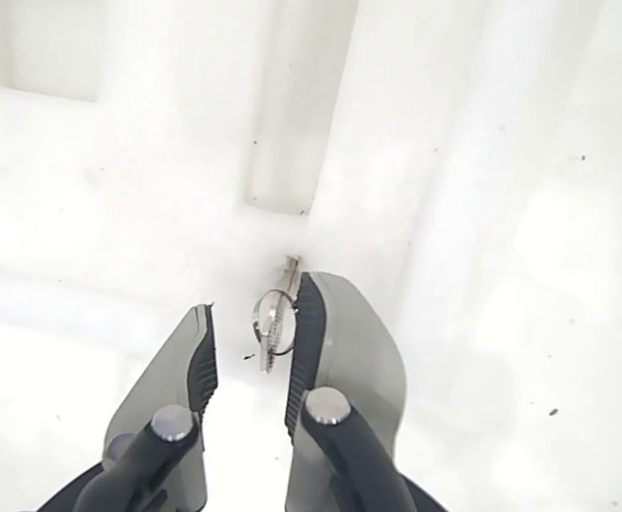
Please report the distance between the lens and the spot at <352, 155>. I need it in m. -> around 0.135 m
What is the depth value of the spot at <80, 173> in m? -> around 0.141 m
farther from camera: the spot at <112, 205> or the spot at <345, 310>? -> the spot at <112, 205>
Taking depth into account, what's the distance between the spot at <352, 155> and the foam tray at <164, 145> in m? -> around 0.059 m
From this vantage point, how far off is the spot at <528, 16> in m? -> around 0.123 m
